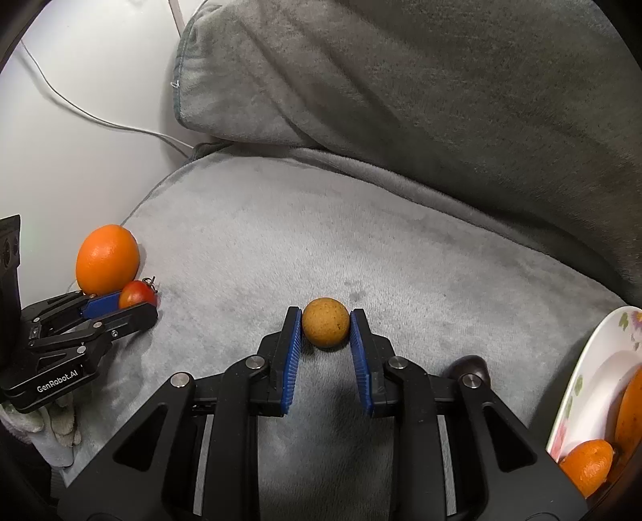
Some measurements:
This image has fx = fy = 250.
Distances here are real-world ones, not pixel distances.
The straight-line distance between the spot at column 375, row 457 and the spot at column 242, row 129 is 29.8 centimetres.
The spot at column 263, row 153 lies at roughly 26.2 centimetres from the camera.
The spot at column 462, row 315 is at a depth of 11.7 centimetres.
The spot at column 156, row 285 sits 17.0 centimetres from the camera.
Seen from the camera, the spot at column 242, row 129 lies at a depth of 23.6 centimetres.
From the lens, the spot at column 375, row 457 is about 8.2 centimetres away.
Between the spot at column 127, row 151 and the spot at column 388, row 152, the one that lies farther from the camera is the spot at column 127, row 151.
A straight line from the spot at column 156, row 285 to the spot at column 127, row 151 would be 20.5 centimetres long.
